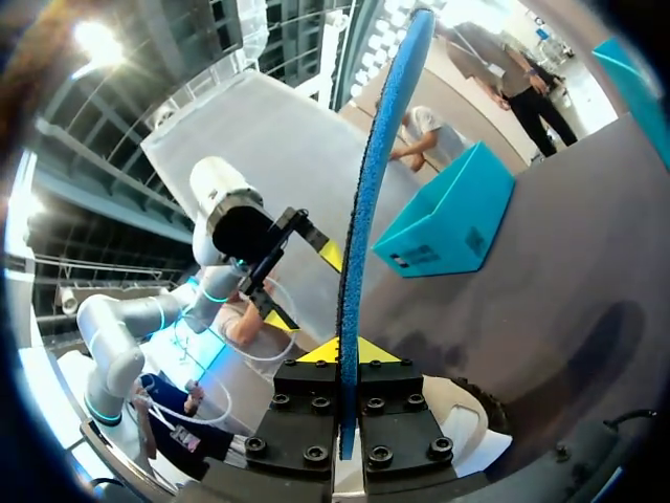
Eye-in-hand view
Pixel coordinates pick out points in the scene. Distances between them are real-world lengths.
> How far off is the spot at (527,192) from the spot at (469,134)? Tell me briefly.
roughly 1805 millimetres
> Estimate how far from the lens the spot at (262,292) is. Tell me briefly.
Around 263 millimetres.
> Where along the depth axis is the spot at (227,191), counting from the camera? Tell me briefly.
Around 282 millimetres.
